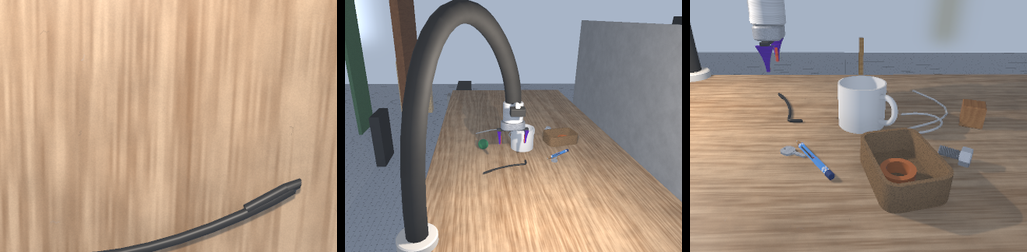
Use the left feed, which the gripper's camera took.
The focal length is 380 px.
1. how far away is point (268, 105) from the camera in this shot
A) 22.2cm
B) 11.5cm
A
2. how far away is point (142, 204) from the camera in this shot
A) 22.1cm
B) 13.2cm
A
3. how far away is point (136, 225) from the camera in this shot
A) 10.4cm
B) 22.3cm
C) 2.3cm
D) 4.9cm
B
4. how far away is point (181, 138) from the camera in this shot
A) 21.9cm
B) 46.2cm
A
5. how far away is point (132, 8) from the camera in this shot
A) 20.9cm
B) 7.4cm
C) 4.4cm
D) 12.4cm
A
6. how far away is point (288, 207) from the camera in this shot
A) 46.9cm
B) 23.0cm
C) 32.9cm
B
